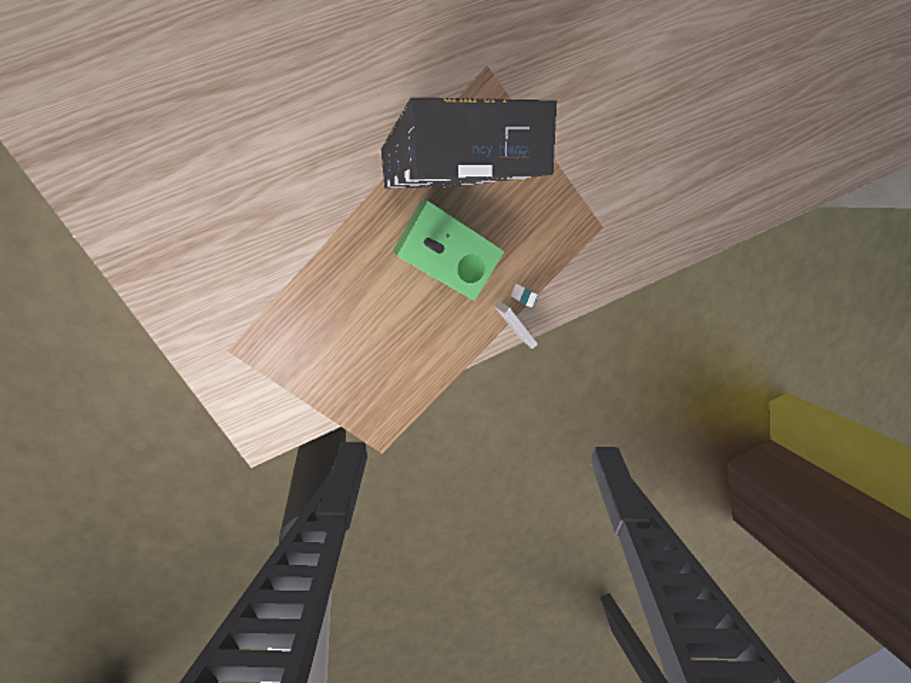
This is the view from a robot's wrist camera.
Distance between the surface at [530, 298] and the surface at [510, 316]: 0.035 metres
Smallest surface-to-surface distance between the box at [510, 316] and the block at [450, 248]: 0.047 metres
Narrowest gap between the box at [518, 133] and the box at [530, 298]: 0.149 metres
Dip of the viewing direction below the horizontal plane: 66 deg
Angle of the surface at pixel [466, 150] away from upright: 90 deg
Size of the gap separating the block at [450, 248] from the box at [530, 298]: 0.059 metres
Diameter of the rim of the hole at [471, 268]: 0.035 metres
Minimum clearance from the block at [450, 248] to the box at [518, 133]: 0.015 metres
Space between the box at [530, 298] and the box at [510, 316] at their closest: 0.017 metres
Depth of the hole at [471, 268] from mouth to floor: 0.023 metres
